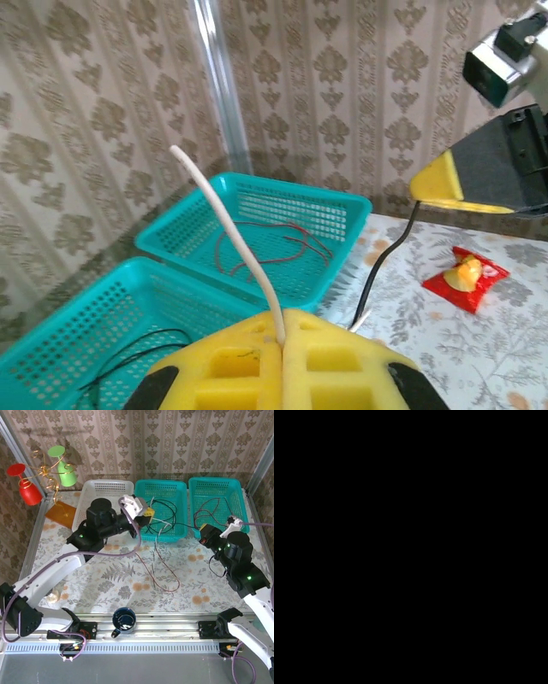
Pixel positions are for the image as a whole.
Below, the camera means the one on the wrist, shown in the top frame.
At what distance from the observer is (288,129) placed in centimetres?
76.4

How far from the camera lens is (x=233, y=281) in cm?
46.6

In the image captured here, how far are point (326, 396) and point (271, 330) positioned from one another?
2.2 cm

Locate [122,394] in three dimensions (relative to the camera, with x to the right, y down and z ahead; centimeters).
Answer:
(-21.4, 26.3, 45.9)

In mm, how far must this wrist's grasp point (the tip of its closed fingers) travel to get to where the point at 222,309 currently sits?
376

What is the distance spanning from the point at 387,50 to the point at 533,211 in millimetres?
472

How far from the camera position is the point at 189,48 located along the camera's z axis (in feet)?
2.242

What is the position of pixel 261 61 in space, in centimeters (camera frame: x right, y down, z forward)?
(-3.2, -30.3, 70.1)

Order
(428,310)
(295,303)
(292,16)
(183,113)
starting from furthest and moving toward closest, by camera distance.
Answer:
(183,113), (292,16), (428,310), (295,303)

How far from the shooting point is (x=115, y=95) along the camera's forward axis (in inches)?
21.91

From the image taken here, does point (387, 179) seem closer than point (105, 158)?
No

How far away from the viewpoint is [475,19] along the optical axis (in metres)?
0.498

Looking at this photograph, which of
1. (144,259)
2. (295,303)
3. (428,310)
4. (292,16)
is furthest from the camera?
(292,16)

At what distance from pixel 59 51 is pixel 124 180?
219mm

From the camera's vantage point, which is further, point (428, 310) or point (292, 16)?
point (292, 16)

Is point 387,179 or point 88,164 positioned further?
point 387,179

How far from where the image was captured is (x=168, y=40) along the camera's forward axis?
2.076ft

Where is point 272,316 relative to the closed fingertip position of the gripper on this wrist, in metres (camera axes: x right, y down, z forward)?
(-0.003, -0.007, -0.010)

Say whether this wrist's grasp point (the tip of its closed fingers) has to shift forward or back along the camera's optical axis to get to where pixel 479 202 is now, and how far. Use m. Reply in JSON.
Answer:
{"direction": "forward", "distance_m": 0.109}

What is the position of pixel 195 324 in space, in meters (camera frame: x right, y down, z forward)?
(-0.124, 0.181, 0.506)

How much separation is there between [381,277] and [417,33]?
0.408m

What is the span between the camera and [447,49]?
1.755 ft

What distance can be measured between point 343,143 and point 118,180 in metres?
0.452

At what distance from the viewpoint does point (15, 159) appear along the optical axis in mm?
444

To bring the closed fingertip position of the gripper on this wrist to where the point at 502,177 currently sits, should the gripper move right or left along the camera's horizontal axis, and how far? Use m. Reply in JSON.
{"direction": "right", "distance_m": 0.134}

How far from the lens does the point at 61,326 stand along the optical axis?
460mm

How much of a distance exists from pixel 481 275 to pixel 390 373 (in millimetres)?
532
